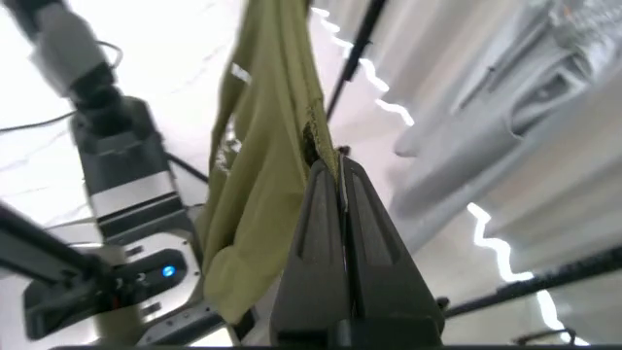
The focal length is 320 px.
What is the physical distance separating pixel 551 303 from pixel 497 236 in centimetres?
30.5

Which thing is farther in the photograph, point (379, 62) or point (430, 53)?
point (379, 62)

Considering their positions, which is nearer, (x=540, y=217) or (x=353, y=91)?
(x=540, y=217)

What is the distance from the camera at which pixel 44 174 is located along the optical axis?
39.58 inches

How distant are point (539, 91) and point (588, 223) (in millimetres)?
888

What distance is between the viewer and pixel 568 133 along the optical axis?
39.50 inches

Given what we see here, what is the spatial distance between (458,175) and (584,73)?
22.5 centimetres

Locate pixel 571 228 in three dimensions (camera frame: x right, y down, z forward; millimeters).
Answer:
(897, 183, 1051)

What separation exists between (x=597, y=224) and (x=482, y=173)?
824mm

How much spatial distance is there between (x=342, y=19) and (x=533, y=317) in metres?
1.720

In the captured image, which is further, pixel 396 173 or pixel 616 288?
pixel 396 173

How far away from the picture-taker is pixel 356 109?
5.250 ft

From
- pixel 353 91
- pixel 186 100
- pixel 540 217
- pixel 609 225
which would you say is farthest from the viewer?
pixel 353 91

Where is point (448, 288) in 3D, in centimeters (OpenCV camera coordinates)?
(52.9, 42.6, 117.5)

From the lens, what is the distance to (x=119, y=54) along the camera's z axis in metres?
1.384

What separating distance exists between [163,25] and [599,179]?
74.67 inches

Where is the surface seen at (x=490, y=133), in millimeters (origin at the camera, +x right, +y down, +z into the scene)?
(272, -62, 466)

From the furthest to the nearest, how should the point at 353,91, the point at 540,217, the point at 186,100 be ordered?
the point at 353,91, the point at 186,100, the point at 540,217

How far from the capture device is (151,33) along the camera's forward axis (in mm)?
1510

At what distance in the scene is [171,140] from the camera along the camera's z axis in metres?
1.222

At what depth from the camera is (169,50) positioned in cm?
147.9

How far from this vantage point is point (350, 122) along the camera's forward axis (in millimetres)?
1534

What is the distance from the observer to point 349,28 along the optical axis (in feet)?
5.894
